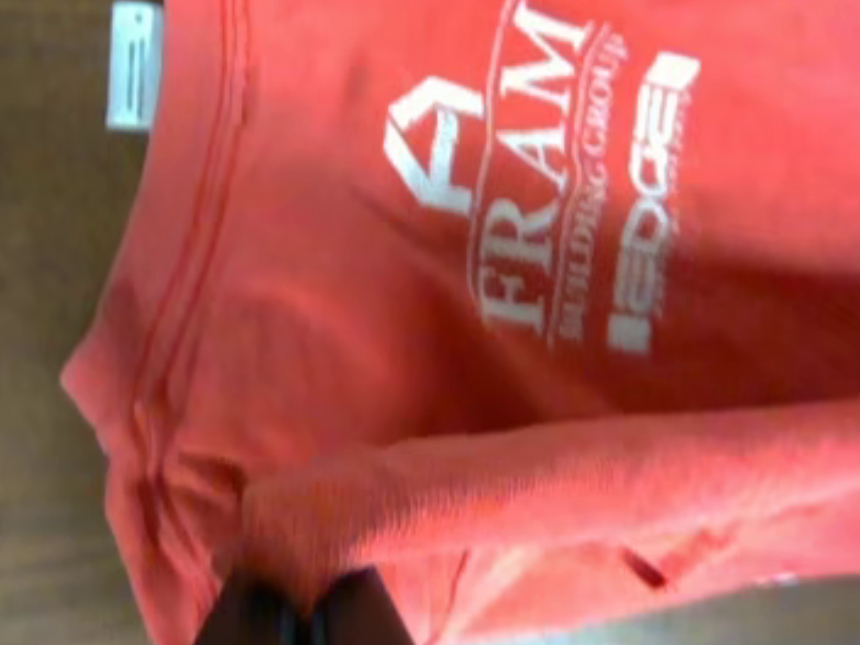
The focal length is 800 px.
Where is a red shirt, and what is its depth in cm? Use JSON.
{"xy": [590, 333], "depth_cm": 24.6}
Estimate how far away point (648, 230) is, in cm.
25.1
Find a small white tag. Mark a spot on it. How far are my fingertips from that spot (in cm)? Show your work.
Where the fingertips would meet: pixel (305, 553), depth ≈ 9.5 cm
Small white tag: pixel (140, 15), depth ≈ 21.3 cm
Ahead = object depth − fingertip depth = 21.3 − 9.5 = 11.8 cm
Right of the fingertips ≈ -4.6 cm
Down from the fingertips ≈ -10.3 cm
Straight-line distance = √(ahead² + right² + down²) = √(11.8² + (-4.6)² + (-10.3)²) = 16.3 cm
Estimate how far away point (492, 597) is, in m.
0.23
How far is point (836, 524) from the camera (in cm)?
25.1
